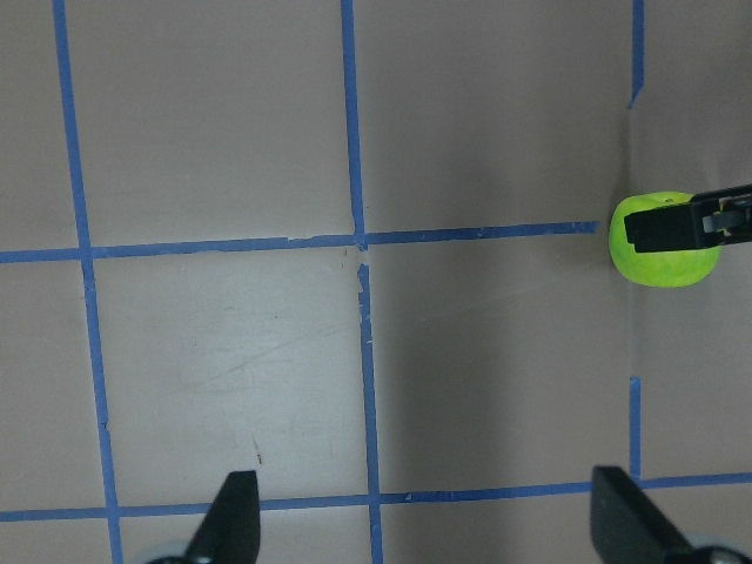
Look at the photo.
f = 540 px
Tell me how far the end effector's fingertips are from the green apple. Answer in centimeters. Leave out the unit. 33.0
